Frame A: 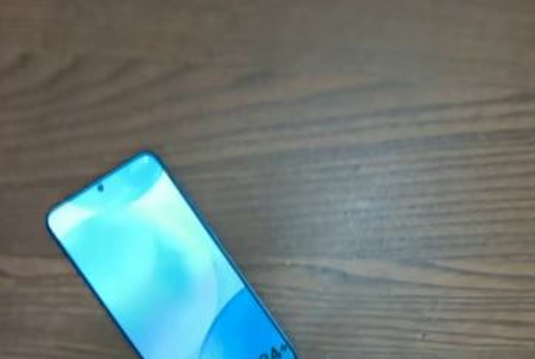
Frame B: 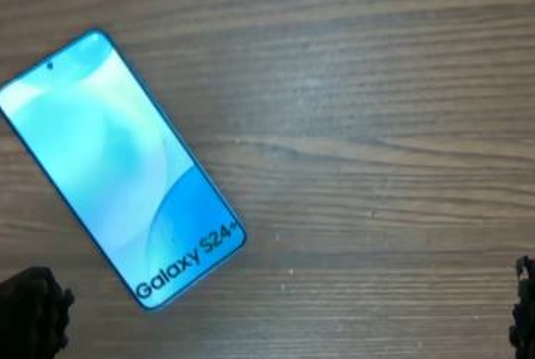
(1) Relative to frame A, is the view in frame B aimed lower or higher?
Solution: lower
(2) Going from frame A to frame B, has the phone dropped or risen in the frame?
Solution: risen
